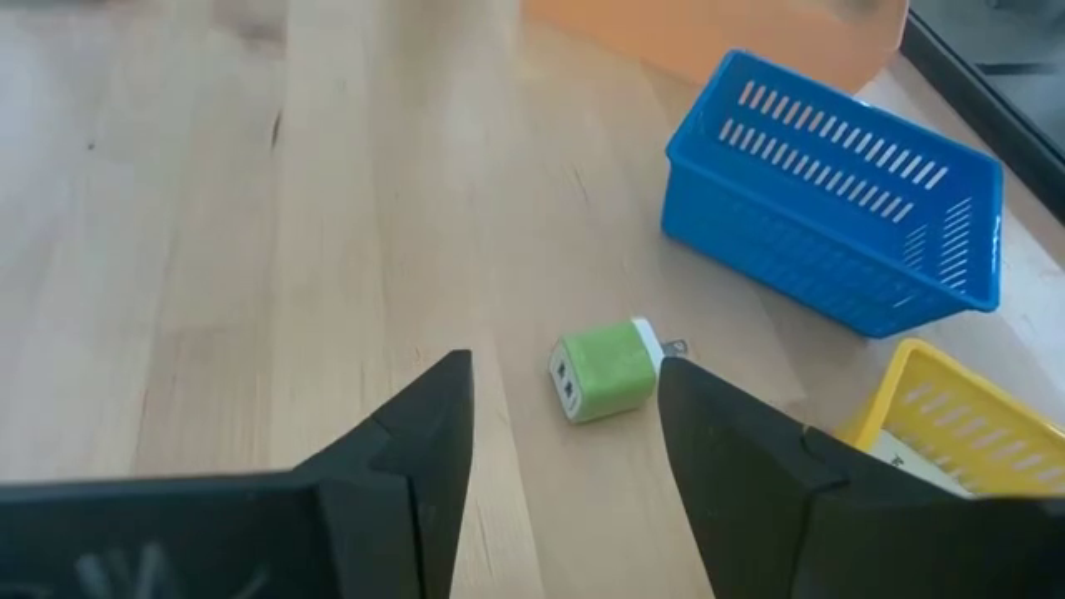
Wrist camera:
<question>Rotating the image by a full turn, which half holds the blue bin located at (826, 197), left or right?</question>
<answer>right</answer>
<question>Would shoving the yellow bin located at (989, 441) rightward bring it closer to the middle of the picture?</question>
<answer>no</answer>
